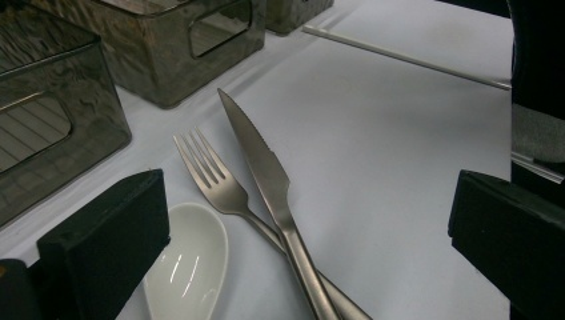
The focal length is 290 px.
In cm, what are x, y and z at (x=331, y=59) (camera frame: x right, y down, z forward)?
(5.4, -11.3, 32.3)

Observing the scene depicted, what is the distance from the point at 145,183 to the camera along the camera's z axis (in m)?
0.075

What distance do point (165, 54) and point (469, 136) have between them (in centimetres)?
26.3

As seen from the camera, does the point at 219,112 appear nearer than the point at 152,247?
No

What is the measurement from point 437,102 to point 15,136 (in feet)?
1.169

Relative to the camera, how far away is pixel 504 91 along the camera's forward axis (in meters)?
0.314

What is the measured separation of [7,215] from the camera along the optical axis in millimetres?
159

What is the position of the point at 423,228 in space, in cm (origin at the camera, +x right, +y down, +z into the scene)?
(9.2, 4.5, 18.9)

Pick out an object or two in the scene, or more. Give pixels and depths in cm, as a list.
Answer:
- white spoon (189, 260): 16.0 cm
- knife (257, 150): 19.6 cm
- fork (215, 178): 19.7 cm

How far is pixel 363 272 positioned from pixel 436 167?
114 mm

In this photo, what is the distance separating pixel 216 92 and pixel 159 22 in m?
0.080

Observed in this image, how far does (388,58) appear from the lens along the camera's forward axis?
1.114 ft

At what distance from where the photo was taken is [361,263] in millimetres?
169

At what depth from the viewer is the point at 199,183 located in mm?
191

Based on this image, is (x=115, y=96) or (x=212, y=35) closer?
(x=115, y=96)

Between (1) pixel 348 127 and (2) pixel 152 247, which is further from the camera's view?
(1) pixel 348 127

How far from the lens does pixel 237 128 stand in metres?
0.204

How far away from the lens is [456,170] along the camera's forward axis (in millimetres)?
228
